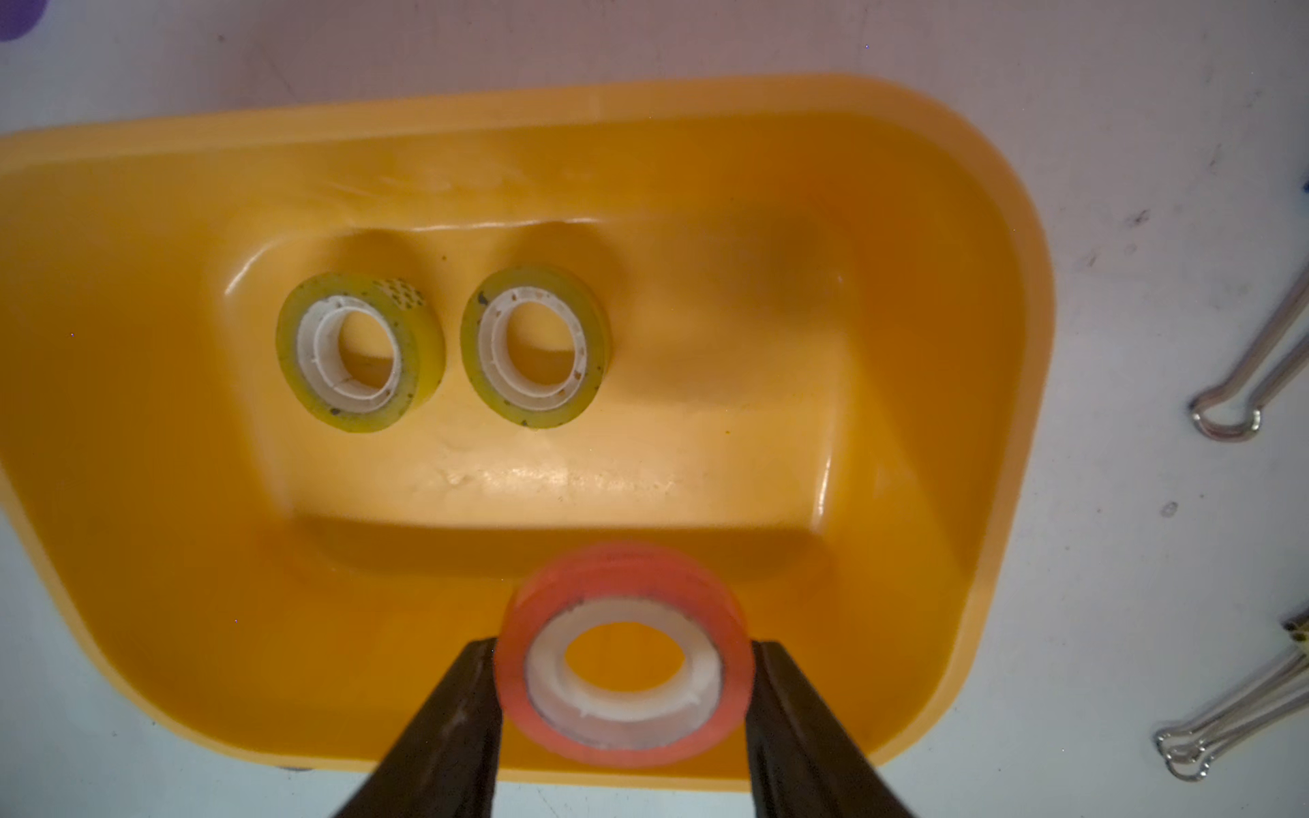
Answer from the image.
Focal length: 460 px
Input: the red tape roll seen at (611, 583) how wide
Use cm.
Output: 4.7 cm
